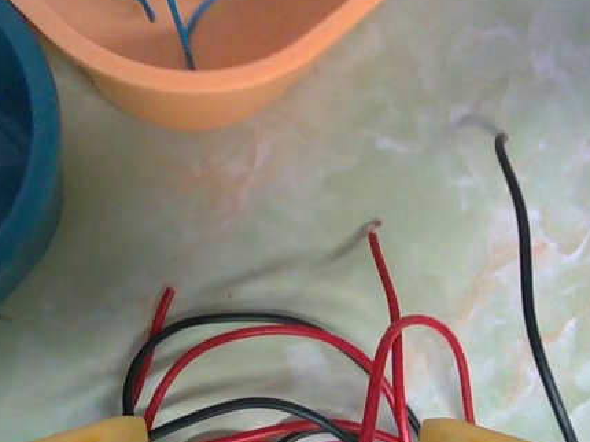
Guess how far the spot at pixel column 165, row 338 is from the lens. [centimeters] It's about 18 cm away.
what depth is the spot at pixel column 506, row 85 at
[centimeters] The spot at pixel column 506, row 85 sits about 23 cm away.
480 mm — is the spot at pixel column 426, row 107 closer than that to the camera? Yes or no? Yes
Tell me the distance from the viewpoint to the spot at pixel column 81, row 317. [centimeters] Estimated at 18 cm.
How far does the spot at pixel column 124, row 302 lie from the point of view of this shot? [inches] It's 7 in away.
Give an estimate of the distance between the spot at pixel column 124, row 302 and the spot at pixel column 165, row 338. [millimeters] approx 19 mm
